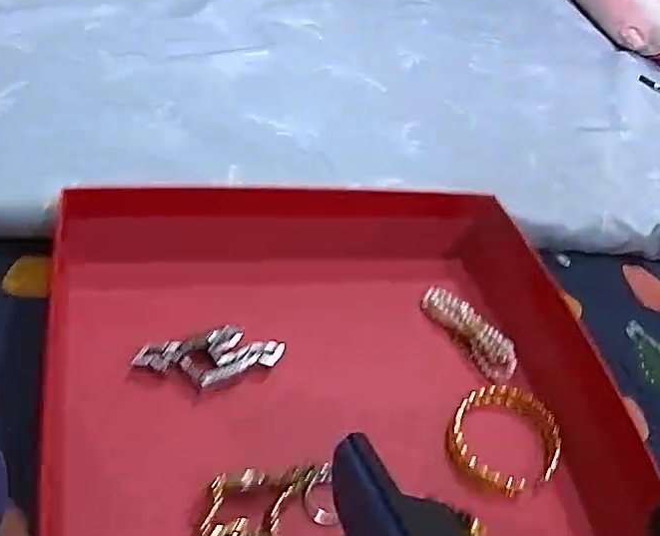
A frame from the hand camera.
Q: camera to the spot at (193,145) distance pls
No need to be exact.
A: Somewhere near 34cm.
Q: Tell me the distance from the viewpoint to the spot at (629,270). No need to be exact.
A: Roughly 42cm from the viewpoint.
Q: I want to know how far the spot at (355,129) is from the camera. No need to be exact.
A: I'd say 40cm.
